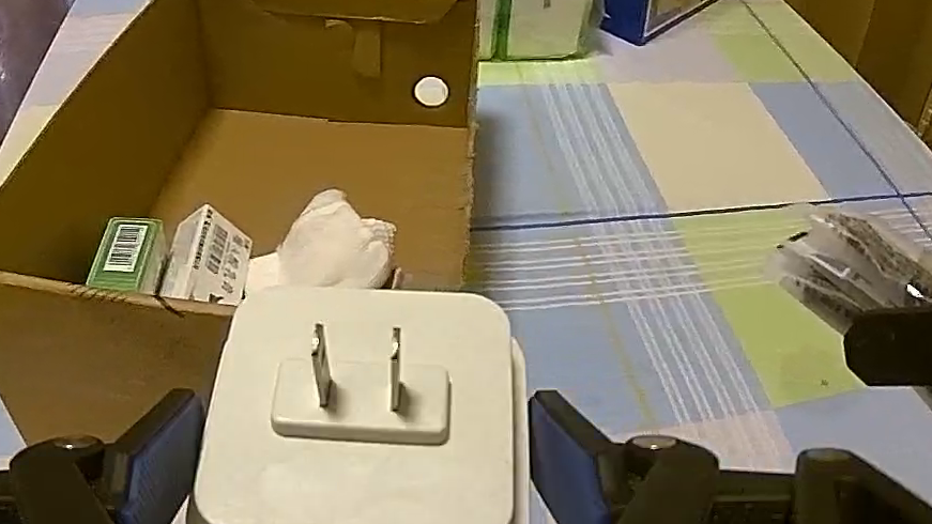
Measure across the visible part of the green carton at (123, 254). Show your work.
Physical size ~ 3.7 cm
Endpoints: (96, 251), (162, 259)
Apparent size = sqrt((162 - 96)**2 + (259 - 251)**2) = 66 px
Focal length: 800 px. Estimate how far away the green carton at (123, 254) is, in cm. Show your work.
Depth = focal length * physical size / apparent size = 800 * 3.7 / 66 = 44.8 cm
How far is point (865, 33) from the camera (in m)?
0.994
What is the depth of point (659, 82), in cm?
67.2
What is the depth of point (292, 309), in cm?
14.8
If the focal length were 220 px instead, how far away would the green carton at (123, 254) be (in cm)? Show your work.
Depth = focal length * physical size / apparent size = 220 * 3.7 / 66 = 12.3 cm
